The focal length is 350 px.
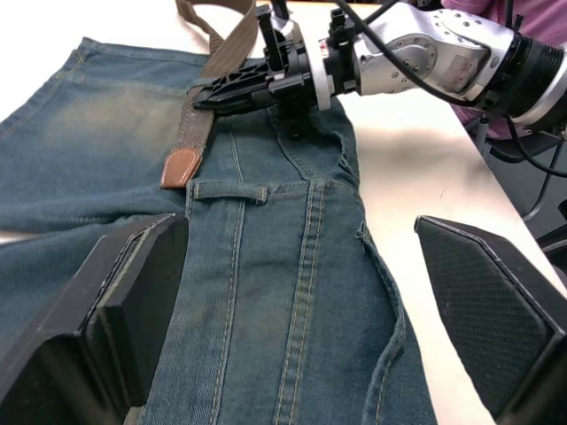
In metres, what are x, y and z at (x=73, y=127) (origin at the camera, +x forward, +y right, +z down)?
(0.335, -0.203, -0.082)

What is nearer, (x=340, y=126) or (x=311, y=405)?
(x=311, y=405)

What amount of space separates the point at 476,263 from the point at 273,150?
26.3 cm

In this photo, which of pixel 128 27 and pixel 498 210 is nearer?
pixel 498 210

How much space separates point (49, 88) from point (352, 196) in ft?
1.117

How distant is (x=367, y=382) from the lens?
0.664 ft

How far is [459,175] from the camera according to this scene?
0.344 m

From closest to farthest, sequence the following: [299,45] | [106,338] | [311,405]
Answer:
[106,338], [311,405], [299,45]

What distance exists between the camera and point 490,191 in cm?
33.4

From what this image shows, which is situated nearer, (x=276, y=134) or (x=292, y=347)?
(x=292, y=347)

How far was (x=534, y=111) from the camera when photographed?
282mm

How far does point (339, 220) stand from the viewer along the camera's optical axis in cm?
26.4

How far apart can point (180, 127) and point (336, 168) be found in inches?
5.67

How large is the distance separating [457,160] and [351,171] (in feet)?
0.436

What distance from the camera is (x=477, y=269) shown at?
0.240 feet

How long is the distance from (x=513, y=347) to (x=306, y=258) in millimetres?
189

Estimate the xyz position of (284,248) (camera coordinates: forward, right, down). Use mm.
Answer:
(253, 1, 27)

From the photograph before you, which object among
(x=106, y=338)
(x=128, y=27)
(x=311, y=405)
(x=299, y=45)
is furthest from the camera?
(x=128, y=27)

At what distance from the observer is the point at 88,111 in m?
0.353

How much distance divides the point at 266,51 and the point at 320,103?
0.064 meters

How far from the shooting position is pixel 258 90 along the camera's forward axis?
302mm

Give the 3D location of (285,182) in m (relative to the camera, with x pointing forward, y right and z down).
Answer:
(0.285, 0.002, -0.023)

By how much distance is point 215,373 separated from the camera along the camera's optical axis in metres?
0.209
